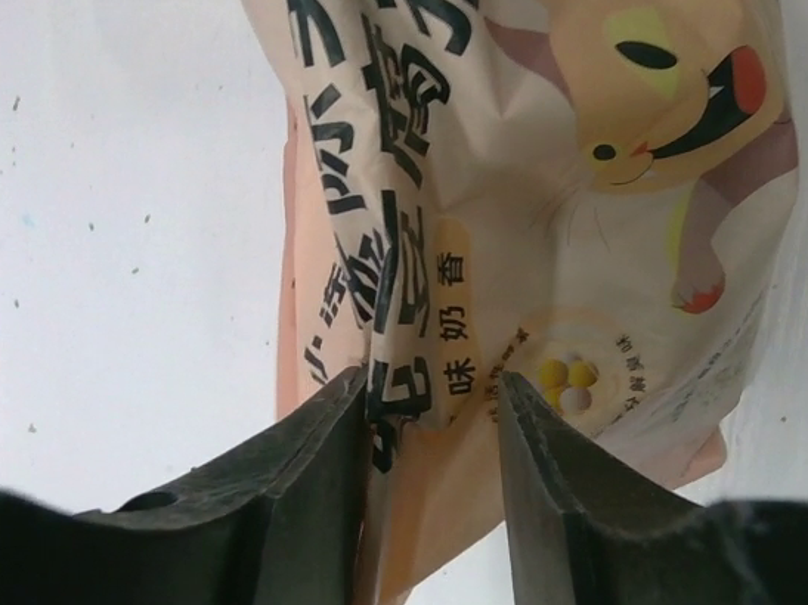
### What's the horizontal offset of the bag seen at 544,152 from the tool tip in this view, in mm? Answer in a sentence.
The left/right displacement of the bag seen at 544,152 relative to the tool tip is 22 mm to the right.

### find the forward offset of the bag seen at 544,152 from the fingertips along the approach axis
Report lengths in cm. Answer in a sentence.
Depth-wise, along the approach, the bag seen at 544,152 lies in front of the fingers by 2.5 cm.

